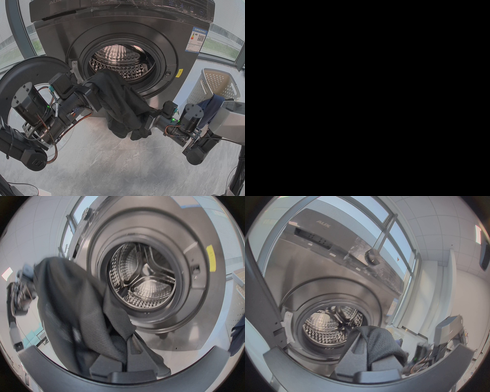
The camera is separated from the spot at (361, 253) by 18.9 centimeters.
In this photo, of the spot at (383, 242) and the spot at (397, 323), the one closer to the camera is the spot at (383, 242).
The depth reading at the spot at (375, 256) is 21.1 centimeters.
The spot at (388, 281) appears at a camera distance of 28.8 centimeters.
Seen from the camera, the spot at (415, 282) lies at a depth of 196.4 centimeters.
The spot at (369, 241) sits 101.9 centimeters from the camera.
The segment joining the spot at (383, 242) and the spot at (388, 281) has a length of 115.7 centimeters.
